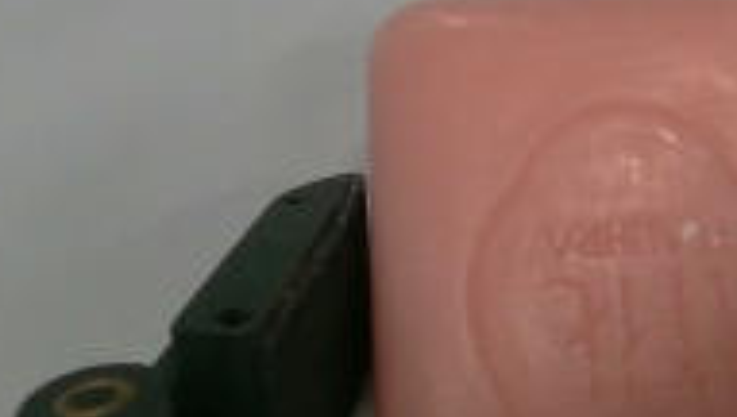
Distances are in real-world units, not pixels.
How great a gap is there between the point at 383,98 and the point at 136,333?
5.1 cm

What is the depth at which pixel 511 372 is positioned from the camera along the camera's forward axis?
69 millimetres

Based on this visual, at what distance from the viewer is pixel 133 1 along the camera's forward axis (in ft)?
0.419

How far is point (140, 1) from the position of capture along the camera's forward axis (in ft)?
0.418

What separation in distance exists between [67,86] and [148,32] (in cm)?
1.3

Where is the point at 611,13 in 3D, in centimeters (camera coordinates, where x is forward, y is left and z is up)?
(7.8, -2.4, 1.9)

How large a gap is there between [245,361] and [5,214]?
0.064m

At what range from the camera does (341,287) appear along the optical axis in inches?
3.21

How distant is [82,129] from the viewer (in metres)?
0.121

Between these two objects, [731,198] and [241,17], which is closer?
[731,198]

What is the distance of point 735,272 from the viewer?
0.070m

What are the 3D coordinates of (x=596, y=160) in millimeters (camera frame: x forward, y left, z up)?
(73, -20, 4)

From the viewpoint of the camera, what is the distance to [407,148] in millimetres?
76

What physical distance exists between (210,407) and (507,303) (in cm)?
2.5

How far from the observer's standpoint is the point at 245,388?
2.66 inches

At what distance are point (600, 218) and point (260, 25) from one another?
69mm

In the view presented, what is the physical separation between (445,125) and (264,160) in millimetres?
47

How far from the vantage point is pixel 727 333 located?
6.9 centimetres

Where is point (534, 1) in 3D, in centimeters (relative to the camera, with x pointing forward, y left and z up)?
(8.0, -1.6, 2.0)

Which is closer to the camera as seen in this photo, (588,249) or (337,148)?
(588,249)

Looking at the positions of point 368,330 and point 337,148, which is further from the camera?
point 337,148
